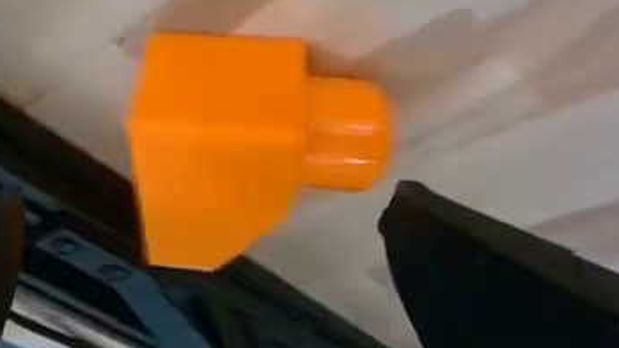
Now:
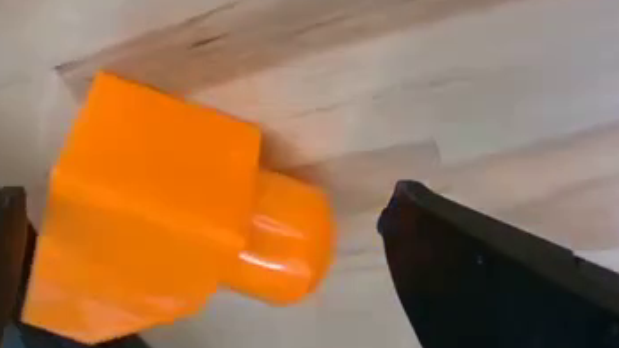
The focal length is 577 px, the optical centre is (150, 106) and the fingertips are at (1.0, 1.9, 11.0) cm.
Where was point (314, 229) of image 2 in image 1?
[374, 121]
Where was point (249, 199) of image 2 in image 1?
[303, 107]
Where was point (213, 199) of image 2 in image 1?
[266, 109]
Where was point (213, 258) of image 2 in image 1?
[285, 164]
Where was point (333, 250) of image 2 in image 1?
[396, 138]
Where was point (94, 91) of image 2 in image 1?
[147, 50]
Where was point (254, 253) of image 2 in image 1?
[320, 153]
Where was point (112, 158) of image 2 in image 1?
[172, 98]
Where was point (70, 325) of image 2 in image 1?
[188, 258]
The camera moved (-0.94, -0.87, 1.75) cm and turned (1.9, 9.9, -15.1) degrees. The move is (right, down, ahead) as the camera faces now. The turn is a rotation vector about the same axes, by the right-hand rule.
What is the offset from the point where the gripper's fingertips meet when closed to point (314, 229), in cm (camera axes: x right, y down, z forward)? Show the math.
In image 1: (374, 121)
Lens distortion: small
With the camera's turn undone = (374, 121) rotated by (-1.9, -9.9, 15.1) degrees = (254, 181)
Parallax in x = 254 − 314 = -60 px
Pixels from centre = 254 − 150 = 104 px
Depth = (focal length × move right − pixels from centre × move ahead) ÷ parallax = (577 × (-0.94) − 104 × 1.75) ÷ (-60) = (-542.38 − 182) ÷ (-60) = -724.38 ÷ (-60) = 12.1 cm
Right of the camera = (x − centre x) × depth ÷ focal length = (314 − 150) × 12.1 ÷ 577 = 3.4 cm
Down from the camera = (y − centre y) × depth ÷ focal length = (229 − 106) × 12.1 ÷ 577 = 2.6 cm
Offset = (right, down, depth) − fingertips = (3.4, 2.6, 12.1) − (1.0, 1.9, 11.0) = (2.4, 0.7, 1.1) cm
If I closed now, would that point be between the fingertips? maybe
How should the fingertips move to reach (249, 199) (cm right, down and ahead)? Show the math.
In image 1: (303, 107)
Lens distortion: small
With the camera's turn undone = (303, 107) rotated by (-1.9, -9.9, 15.1) degrees = (193, 152)
Parallax in x = 193 − 249 = -56 px
Pixels from centre = 193 − 150 = 43 px
Depth = (focal length × move right − pixels from centre × move ahead) ÷ parallax = (577 × (-0.94) − 43 × 1.75) ÷ (-56) = (-542.38 − 75.25) ÷ (-56) = -617.63 ÷ (-56) = 11.0 cm
Right of the camera = (x − centre x) × depth ÷ focal length = (249 − 150) × 11.0 ÷ 577 = 1.9 cm
Down from the camera = (y − centre y) × depth ÷ focal length = (199 − 106) × 11.0 ÷ 577 = 1.8 cm
Offset = (right, down, depth) − fingertips = (1.9, 1.8, 11.0) − (1.0, 1.9, 11.0) = (0.9, -0.1, 0.0) cm
If I closed now, would that point be between the fingertips? yes
